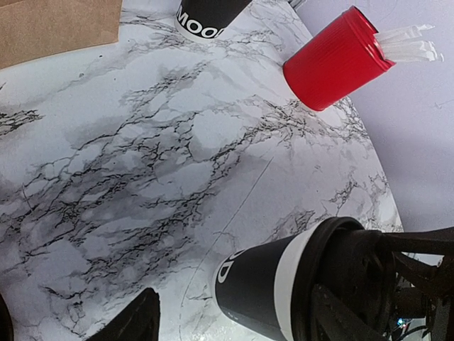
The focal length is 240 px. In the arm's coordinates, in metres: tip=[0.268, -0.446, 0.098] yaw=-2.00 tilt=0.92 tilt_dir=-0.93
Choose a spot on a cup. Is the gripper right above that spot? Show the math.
Cup: pixel (202, 19)
Spot straight below the gripper: (168, 279)
Error right in the image ≈ 0.004 m
Error up in the image ≈ 0.267 m
Image right, in the arm's axes = (cos(yaw), sin(yaw)) = (cos(-2.00), sin(-2.00)) = (-0.416, -0.909)
Image up, in the arm's axes = (-sin(yaw), cos(yaw)) = (0.909, -0.416)
Move = error right × image right + error up × image up = 0.004 × (-0.416, -0.909) + 0.267 × (0.909, -0.416) = (0.241, -0.115) m
Target = tip + move = (0.268, -0.446) + (0.241, -0.115) = (0.509, -0.561) m
Length of the move = √(0.241² + (-0.115)²) = 0.267 m
Lined up (within 0.02 m)? 0.267 ≥ 0.02, so no
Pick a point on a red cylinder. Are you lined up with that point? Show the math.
Red cylinder: pixel (342, 58)
Spot straight below the gripper: (168, 279)
Error right in the image ≈ 0.183 m
Error up in the image ≈ 0.256 m
Image right, in the arm's axes = (cos(yaw), sin(yaw)) = (cos(-2.00), sin(-2.00)) = (-0.416, -0.909)
Image up, in the arm's axes = (-sin(yaw), cos(yaw)) = (0.909, -0.416)
Move = error right × image right + error up × image up = 0.183 × (-0.416, -0.909) + 0.256 × (0.909, -0.416) = (0.157, -0.273) m
Target = tip + move = (0.268, -0.446) + (0.157, -0.273) = (0.425, -0.719) m
Length of the move = √(0.157² + (-0.273)²) = 0.315 m
Lined up (within 0.02 m)? 0.315 ≥ 0.02, so no
